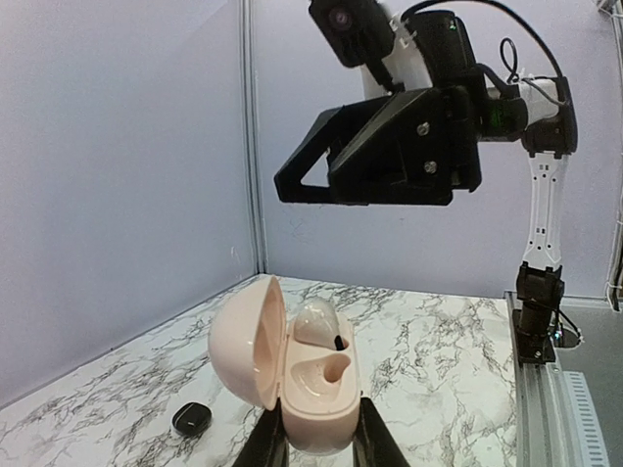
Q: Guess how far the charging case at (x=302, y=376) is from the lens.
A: Approximately 0.082 meters.
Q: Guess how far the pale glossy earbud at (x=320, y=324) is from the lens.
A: Approximately 0.094 meters.
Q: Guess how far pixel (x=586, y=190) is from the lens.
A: Approximately 0.579 meters.
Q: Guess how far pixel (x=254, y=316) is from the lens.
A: Approximately 0.081 meters.
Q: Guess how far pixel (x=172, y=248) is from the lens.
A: Approximately 0.752 meters.
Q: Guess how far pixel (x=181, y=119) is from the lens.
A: Approximately 0.748 meters.
